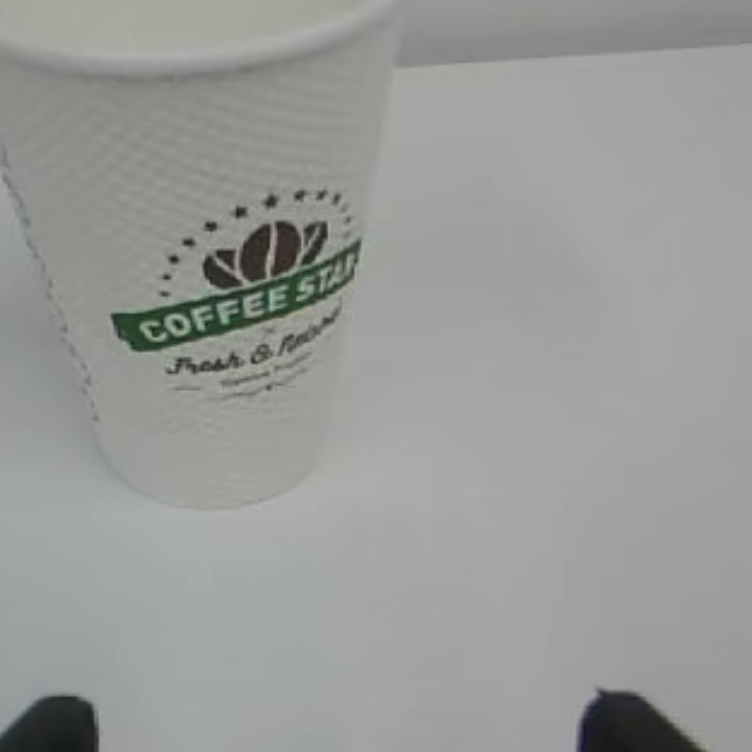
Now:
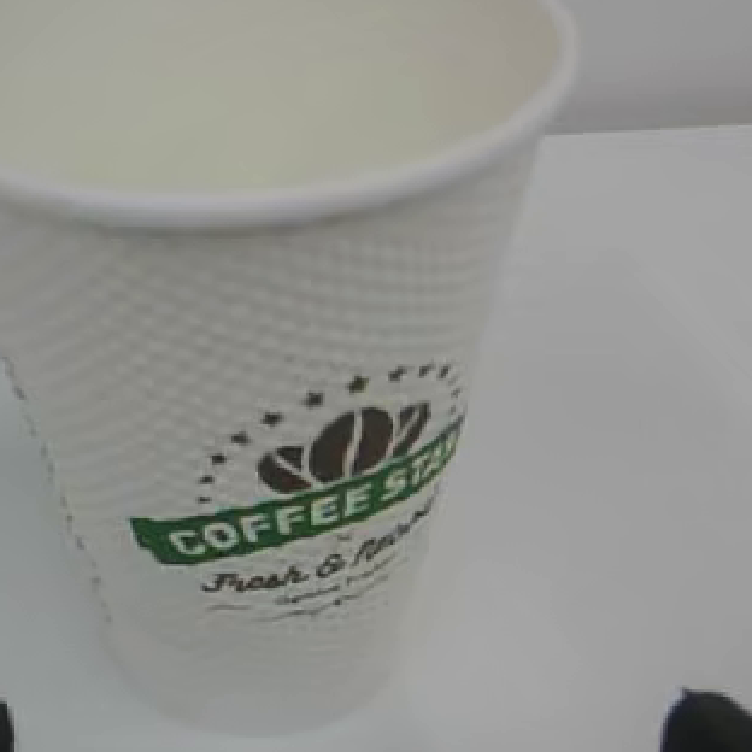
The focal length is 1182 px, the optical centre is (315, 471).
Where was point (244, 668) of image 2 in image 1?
[199, 445]
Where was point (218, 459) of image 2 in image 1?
[173, 259]
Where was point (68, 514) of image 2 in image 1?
[62, 322]
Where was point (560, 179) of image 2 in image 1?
[470, 87]
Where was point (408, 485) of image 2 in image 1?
[316, 291]
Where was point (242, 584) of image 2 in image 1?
[195, 367]
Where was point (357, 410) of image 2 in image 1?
[273, 223]
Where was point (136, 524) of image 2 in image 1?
[115, 318]
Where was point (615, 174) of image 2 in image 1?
[518, 82]
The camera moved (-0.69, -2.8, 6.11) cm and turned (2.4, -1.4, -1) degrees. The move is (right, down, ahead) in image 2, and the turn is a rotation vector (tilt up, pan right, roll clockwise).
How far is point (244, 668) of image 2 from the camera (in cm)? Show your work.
Match in image 1: (199, 445)
Lens distortion: small
Corrected for the turn = (199, 445) rotated by (-2.4, 1.4, 1) degrees = (228, 493)
Parallax in y = 493 - 668 = -175 px
Pixels from centre = 493 - 471 = 22 px
Depth = (focal length * move down - pixels from centre * move ahead) / parallax = (1182 * (-2.8) - 22 * 6.11) / (-175) = (-3309.6 - 134.42) / (-175) = -3444.02 / (-175) = 19.7 cm
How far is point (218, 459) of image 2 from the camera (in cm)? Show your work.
Match in image 1: (173, 259)
Lens distortion: small
Corrected for the turn = (173, 259) rotated by (-2.4, 1.4, 1) degrees = (206, 308)
Parallax in y = 308 - 459 = -151 px
Pixels from centre = 308 - 471 = -163 px
Depth = (focal length * move down - pixels from centre * move ahead) / parallax = (1182 * (-2.8) - (-163) * 6.11) / (-151) = (-3309.6 - (-995.93)) / (-151) = -2313.67 / (-151) = 15.3 cm
